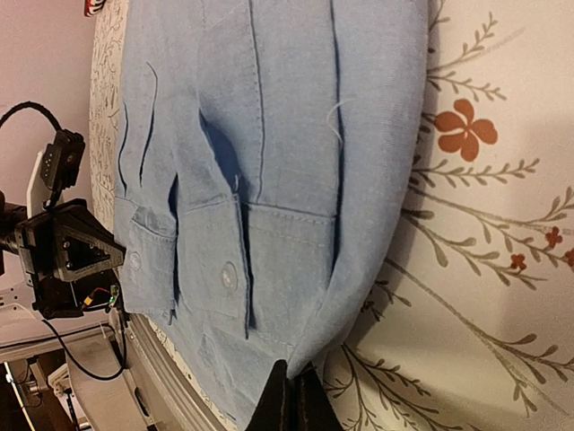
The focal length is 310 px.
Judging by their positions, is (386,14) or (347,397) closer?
(386,14)

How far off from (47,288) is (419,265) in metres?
0.544

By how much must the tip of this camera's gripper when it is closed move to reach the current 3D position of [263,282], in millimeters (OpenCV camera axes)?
(-11, -27, 16)

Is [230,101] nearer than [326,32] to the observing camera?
No

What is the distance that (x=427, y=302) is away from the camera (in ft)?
0.238

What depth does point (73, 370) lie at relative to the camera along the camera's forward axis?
579mm

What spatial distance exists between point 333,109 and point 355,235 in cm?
3.4

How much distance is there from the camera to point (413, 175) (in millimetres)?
71

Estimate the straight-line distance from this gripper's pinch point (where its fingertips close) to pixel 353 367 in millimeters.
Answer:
21

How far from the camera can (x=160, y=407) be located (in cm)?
42.4

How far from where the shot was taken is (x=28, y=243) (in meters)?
0.209

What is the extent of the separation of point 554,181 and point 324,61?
0.065m

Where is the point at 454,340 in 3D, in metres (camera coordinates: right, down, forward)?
(0.043, 0.033, 0.067)

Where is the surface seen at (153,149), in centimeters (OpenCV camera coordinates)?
(-8.2, -3.9, 17.1)

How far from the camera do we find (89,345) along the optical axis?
0.682 metres

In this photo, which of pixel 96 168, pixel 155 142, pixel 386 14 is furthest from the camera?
pixel 96 168

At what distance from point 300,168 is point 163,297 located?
0.157 m

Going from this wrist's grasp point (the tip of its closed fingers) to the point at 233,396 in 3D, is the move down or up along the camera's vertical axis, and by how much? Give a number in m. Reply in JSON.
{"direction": "down", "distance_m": 0.049}

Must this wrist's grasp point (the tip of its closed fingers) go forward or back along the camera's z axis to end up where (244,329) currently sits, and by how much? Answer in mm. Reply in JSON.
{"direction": "forward", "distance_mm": 29}

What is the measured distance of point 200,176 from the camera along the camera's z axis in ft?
0.430

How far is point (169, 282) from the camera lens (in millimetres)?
186

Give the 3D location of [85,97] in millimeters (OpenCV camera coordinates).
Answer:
(-432, -247, 520)

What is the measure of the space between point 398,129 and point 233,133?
0.215 feet

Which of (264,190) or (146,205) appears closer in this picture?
(264,190)

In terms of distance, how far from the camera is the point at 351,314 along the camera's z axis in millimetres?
84

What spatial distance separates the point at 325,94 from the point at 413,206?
38mm

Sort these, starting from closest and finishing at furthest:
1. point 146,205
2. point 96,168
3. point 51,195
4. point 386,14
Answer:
1. point 386,14
2. point 146,205
3. point 51,195
4. point 96,168
